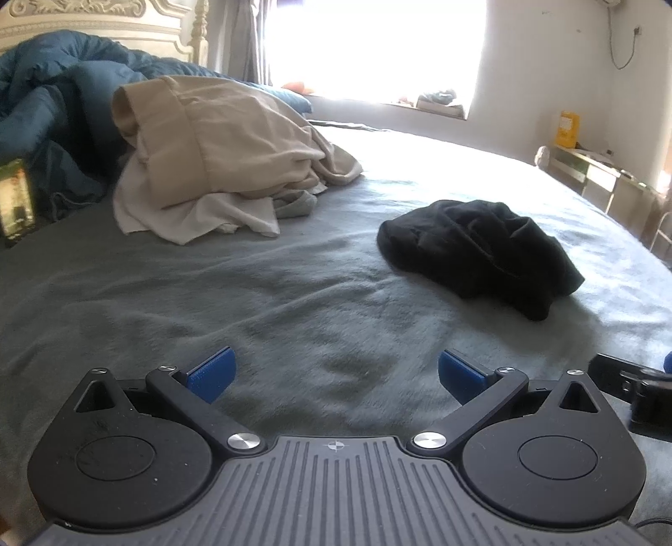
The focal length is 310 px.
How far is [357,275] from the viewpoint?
0.328m

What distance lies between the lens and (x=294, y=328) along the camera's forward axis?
25.6 cm

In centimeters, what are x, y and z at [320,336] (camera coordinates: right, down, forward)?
(-1.3, 4.7, 25.0)

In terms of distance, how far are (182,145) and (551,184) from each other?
1288mm

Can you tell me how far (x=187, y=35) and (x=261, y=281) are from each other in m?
1.793

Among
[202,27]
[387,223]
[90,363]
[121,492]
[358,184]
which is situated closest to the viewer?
[121,492]

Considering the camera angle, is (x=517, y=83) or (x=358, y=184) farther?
(x=517, y=83)

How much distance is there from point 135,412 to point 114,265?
31.8cm

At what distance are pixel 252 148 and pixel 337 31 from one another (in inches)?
96.18

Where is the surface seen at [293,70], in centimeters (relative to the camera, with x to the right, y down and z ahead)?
(-35.9, -169.3, 215.5)

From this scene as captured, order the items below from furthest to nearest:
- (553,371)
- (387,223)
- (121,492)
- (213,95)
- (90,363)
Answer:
(213,95) → (387,223) → (553,371) → (90,363) → (121,492)

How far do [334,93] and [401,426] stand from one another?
8.209 feet

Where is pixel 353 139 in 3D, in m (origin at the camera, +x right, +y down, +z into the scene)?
(0.058, -0.502, 1.067)

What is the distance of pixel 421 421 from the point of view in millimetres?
191

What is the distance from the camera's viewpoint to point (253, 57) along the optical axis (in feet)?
5.387

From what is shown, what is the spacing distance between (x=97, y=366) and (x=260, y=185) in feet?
1.097

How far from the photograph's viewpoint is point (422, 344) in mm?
254

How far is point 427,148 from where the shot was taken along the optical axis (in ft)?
3.576

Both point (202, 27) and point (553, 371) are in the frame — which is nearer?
point (553, 371)

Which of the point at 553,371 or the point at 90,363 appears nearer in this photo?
the point at 90,363

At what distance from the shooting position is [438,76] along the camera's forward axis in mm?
2101

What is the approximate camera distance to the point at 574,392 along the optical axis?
2.99 inches

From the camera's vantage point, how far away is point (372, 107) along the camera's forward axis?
6.629 feet
